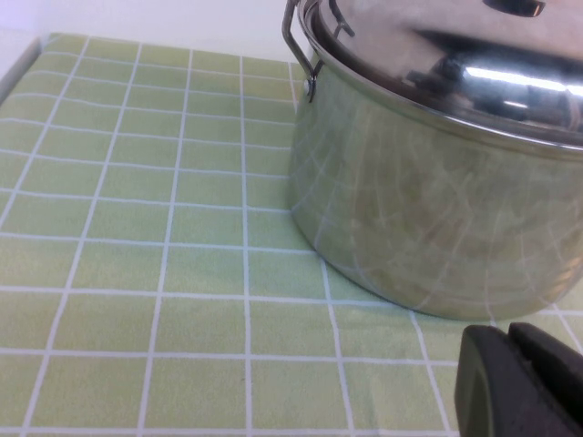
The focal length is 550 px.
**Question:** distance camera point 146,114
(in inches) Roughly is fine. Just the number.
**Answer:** 18

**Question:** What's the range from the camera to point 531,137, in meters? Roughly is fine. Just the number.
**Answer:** 0.23

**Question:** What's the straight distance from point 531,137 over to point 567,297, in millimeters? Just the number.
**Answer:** 176

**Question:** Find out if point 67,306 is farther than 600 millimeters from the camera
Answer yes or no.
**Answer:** No.

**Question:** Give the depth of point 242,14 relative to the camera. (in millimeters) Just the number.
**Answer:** 542

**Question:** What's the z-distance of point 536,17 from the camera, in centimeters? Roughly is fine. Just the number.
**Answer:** 25

